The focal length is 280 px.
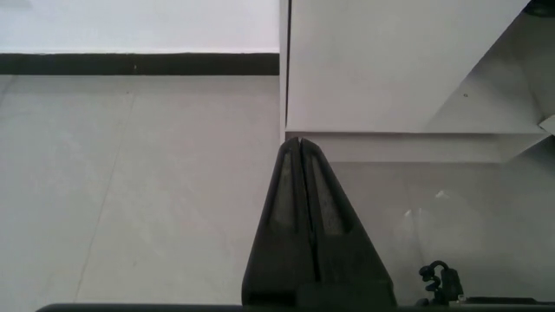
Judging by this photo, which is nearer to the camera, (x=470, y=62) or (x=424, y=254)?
(x=470, y=62)

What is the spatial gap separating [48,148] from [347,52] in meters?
0.719

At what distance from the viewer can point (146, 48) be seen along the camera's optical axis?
0.708m

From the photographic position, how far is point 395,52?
0.374 meters

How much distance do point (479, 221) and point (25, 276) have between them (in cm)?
93.8

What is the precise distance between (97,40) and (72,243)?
18.94 inches

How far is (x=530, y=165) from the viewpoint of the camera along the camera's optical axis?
664 mm

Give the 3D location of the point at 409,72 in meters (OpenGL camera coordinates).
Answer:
(0.195, 0.128, -0.404)

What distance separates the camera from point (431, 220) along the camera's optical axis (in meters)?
0.608

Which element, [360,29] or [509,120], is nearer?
[360,29]

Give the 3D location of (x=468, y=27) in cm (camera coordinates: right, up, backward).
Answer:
(23.7, 16.3, -33.9)

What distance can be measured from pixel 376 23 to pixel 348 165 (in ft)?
1.229

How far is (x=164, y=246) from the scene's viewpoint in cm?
57.6

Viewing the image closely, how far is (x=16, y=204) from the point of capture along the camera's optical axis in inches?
24.39

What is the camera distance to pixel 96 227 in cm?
59.4

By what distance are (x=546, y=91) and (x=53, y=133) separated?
1084 millimetres

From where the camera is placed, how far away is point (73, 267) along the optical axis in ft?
1.832

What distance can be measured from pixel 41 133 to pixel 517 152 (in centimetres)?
111.9

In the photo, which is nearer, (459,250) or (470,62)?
(470,62)

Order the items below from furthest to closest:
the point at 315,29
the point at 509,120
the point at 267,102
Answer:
the point at 267,102 > the point at 509,120 > the point at 315,29

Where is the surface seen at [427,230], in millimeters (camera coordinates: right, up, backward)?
(327, -148, -599)

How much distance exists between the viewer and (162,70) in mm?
762

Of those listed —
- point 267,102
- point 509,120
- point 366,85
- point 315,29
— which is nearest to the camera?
point 315,29
